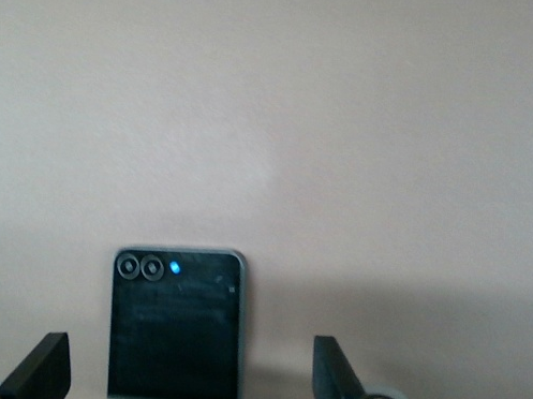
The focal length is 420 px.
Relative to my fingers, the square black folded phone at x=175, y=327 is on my left.
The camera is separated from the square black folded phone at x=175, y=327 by 220 millimeters.
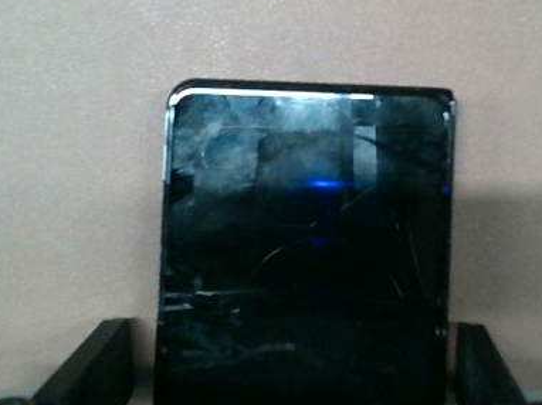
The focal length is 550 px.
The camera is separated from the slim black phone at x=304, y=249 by 134 millimeters.
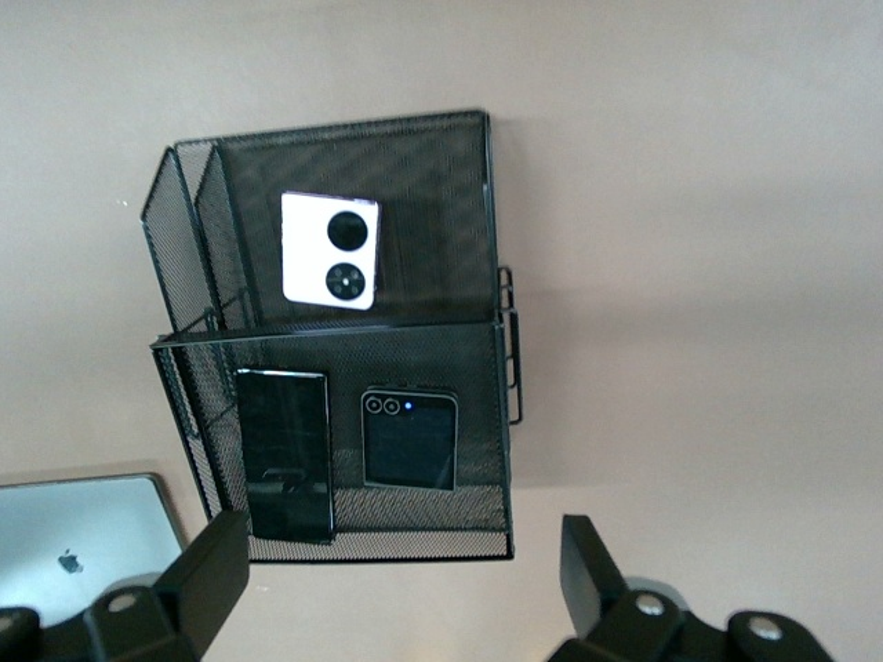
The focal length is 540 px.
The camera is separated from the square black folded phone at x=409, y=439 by 401 millimeters.
